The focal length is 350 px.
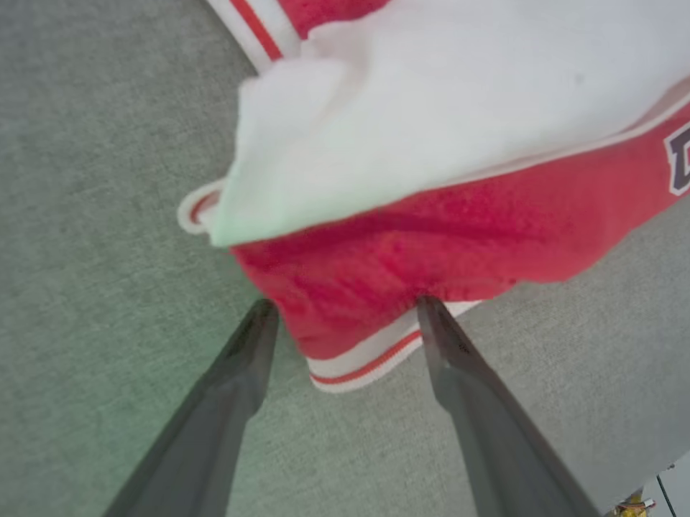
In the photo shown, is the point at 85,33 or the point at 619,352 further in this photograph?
the point at 619,352

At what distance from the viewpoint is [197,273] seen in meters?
0.112

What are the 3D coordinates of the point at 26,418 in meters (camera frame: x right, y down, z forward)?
(-0.099, 0.050, 0.105)

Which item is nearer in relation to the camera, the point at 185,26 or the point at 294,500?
the point at 185,26

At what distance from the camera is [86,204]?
0.103m

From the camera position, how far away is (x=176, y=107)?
0.107 metres

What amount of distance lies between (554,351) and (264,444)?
5.29 inches

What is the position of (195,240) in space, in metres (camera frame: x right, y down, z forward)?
(-0.047, -0.006, 0.111)

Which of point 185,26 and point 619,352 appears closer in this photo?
point 185,26

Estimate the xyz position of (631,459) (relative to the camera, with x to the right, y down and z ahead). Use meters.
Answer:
(0.162, 0.114, 0.183)

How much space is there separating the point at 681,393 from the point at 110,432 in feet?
0.927

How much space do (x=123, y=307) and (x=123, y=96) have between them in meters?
0.062

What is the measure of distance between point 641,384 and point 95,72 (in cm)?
27.5

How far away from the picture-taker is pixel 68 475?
0.110 meters

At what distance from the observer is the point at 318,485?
0.135m

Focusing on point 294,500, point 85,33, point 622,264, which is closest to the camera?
point 85,33

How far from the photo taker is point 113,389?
11.0 cm

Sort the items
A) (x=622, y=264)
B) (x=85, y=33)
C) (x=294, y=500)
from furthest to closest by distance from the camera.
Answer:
(x=622, y=264) > (x=294, y=500) > (x=85, y=33)

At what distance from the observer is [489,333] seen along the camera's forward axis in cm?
14.6

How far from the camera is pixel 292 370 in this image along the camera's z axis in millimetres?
124

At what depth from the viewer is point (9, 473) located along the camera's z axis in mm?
106

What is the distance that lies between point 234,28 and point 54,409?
12.6 centimetres

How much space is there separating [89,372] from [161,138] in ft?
0.248
